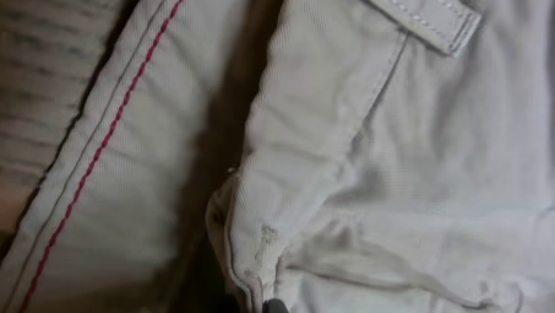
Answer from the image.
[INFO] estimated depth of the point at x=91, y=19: 8.7cm.
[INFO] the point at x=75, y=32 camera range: 8.6cm.
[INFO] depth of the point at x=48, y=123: 8.3cm.
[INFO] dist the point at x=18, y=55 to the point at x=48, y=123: 1.5cm.
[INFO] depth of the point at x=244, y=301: 9.0cm.
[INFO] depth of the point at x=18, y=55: 8.0cm.
